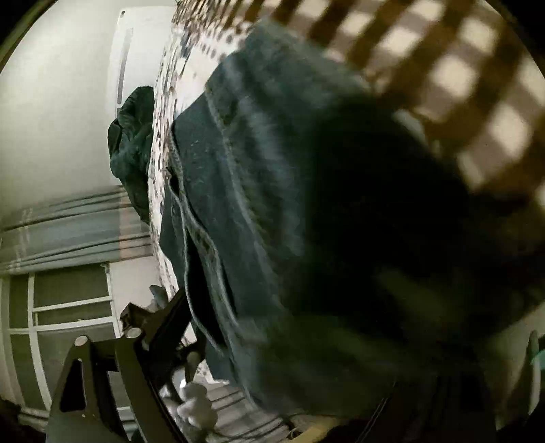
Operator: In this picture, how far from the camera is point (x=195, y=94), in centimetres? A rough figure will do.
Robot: Seen from the camera, point (x=195, y=94) lies at a depth of 21 centimetres.
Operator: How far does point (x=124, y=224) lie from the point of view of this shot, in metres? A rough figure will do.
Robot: In camera coordinates, point (x=124, y=224) has a depth of 2.19 metres.
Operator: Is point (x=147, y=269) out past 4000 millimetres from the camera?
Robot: No
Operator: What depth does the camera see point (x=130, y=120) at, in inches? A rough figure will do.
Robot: The camera is separated from point (x=130, y=120) by 52 inches.
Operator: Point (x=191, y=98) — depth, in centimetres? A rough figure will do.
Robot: In camera coordinates, point (x=191, y=98) has a depth of 22 centimetres.
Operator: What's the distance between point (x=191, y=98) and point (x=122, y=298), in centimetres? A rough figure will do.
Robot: In the real scene, point (x=191, y=98) and point (x=122, y=298) are separated by 236 centimetres, point to point.
